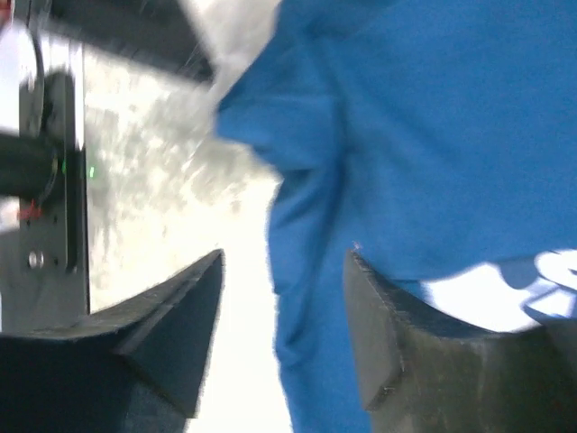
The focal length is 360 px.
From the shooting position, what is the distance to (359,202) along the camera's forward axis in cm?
22.3

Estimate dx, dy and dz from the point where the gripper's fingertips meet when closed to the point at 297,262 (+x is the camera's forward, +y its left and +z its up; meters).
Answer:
(0.085, -0.006, -0.013)

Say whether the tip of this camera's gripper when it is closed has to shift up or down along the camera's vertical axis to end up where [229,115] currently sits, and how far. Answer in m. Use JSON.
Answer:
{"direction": "up", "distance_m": 0.075}

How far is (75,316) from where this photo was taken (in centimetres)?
32.8

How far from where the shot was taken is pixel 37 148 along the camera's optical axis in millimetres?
318

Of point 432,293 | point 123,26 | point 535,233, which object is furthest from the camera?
point 432,293

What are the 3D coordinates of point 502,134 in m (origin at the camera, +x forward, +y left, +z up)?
(0.197, -0.116, 0.045)

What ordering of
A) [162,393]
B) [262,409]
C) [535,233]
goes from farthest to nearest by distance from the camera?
[262,409] → [535,233] → [162,393]

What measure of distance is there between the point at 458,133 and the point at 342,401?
0.593ft

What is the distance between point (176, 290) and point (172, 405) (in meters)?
0.03

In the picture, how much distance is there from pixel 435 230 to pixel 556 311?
7.4 cm

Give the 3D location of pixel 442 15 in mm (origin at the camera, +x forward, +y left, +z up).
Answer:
(210, -88, 119)

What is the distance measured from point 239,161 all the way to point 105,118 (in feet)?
0.52

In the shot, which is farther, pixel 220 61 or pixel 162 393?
pixel 220 61

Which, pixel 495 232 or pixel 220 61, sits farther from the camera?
pixel 220 61

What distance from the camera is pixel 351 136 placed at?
22.4 centimetres

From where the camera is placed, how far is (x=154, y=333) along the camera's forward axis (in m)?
0.08

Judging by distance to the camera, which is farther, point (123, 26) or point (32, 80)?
point (32, 80)

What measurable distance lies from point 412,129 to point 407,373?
173mm

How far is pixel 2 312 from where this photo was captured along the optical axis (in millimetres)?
368

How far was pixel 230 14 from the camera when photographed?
0.925 feet

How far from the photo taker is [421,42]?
0.21 m

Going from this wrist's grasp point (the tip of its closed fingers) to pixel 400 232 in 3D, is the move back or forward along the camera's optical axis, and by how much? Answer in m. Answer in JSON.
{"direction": "forward", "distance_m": 0.063}

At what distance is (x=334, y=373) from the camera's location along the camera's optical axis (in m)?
0.23

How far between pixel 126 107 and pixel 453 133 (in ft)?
0.91

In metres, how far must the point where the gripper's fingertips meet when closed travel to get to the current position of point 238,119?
0.09

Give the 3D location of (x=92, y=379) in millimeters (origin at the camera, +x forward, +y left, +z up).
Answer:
(56, 32, -26)
